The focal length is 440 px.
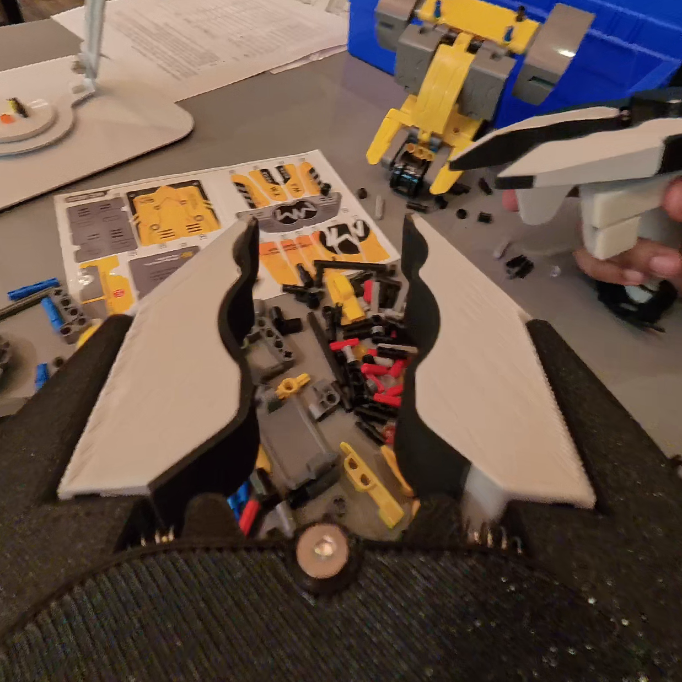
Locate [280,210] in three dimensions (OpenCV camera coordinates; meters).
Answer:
(-0.042, -0.093, 0.296)

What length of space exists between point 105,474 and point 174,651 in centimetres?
2.7

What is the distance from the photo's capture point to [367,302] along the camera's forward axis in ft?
0.854

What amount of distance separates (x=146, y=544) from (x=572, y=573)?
0.054 m

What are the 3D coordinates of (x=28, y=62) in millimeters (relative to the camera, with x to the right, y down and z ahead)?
(-282, -252, 355)

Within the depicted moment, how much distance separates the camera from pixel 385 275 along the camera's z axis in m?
0.274

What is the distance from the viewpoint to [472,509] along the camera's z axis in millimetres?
71

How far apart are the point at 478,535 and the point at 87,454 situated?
6.0 centimetres

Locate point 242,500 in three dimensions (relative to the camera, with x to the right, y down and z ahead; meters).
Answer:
(-0.041, 0.062, 0.193)

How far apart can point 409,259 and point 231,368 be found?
62 millimetres

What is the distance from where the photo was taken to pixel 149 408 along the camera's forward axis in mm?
76

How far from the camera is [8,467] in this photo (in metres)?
0.067

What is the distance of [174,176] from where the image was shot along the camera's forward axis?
30.0 centimetres

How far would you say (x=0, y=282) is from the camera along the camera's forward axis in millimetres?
236

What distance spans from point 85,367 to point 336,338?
0.171m

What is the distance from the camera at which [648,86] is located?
37.8cm

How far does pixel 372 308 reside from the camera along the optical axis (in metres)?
0.258
